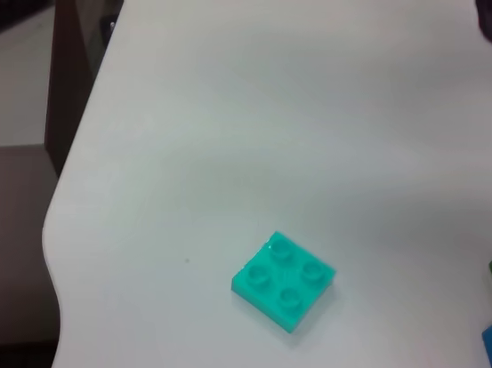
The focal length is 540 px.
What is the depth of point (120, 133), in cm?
27.1
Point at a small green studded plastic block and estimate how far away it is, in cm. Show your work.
Pixel: (282, 280)
Opposite edges: (260, 309), (305, 250)
Size in pixels = √((305 - 260)² + (309 - 250)²) = 74 px
Real size ≈ 3.1 cm
Distance = focal length × real size / size in pixels = 540 × 3.1 / 74 = 22.6 cm
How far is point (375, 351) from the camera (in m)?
0.211
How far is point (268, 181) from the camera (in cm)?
25.6
